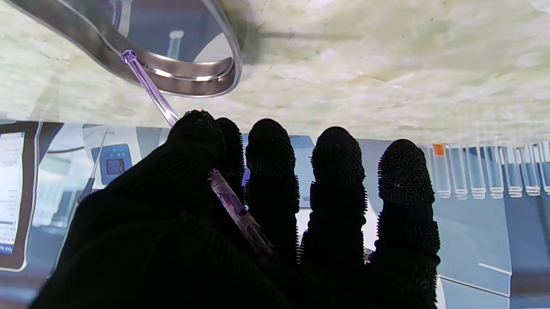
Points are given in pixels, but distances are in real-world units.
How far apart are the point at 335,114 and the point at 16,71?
16.94 inches

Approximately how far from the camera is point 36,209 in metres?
0.59

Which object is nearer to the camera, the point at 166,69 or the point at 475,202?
the point at 166,69

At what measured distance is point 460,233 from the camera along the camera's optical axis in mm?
480

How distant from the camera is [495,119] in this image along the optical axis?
32.1 centimetres

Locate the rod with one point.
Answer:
[150, 88]

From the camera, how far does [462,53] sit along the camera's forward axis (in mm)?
181

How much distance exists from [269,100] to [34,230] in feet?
2.28

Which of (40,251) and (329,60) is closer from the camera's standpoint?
(329,60)

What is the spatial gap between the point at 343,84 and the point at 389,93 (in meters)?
0.06

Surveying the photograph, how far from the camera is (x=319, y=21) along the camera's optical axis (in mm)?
162

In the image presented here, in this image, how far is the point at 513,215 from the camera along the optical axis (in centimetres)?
48.5

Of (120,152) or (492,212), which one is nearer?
(492,212)

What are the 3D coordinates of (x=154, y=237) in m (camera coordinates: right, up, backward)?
(-0.027, -0.019, -0.054)

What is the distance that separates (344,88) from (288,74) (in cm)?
6.7

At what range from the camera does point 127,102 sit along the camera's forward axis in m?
0.39

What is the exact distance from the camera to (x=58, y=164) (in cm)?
61.2

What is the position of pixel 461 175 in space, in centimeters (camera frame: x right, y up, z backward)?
(41.5, -4.9, -51.1)
